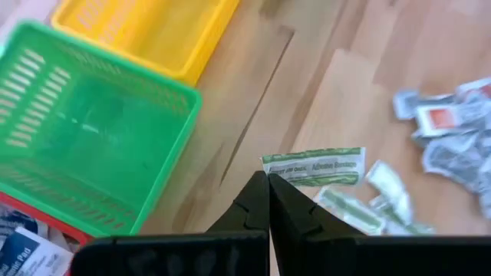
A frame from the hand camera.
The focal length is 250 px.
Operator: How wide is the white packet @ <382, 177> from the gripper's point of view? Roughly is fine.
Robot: About 2 centimetres
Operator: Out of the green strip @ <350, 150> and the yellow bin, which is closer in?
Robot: The green strip
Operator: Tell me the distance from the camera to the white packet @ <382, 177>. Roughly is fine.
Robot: About 21 centimetres
